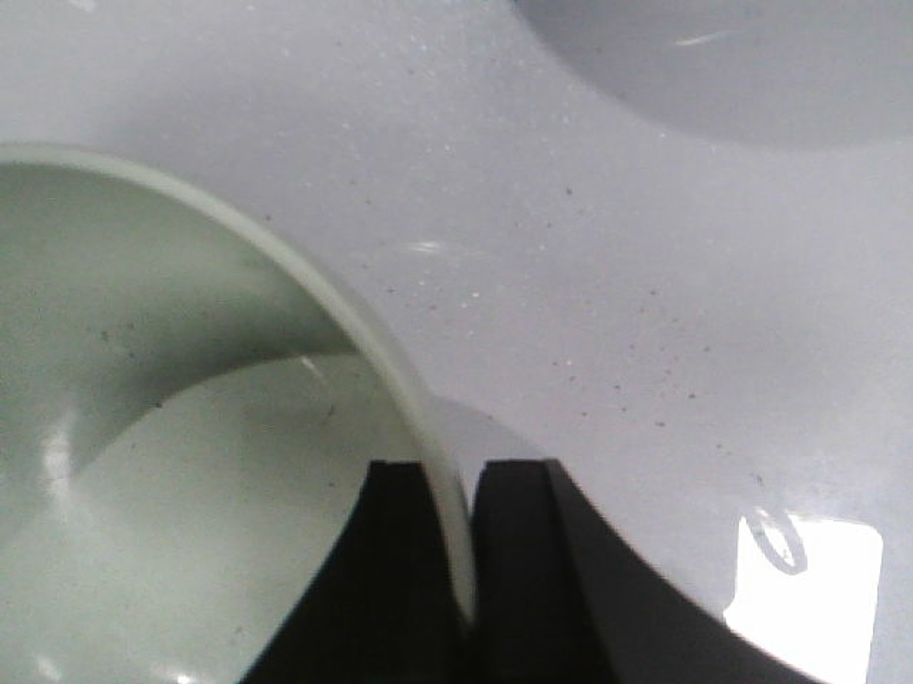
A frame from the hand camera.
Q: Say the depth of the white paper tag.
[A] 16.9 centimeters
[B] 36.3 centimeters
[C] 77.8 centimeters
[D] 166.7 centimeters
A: A
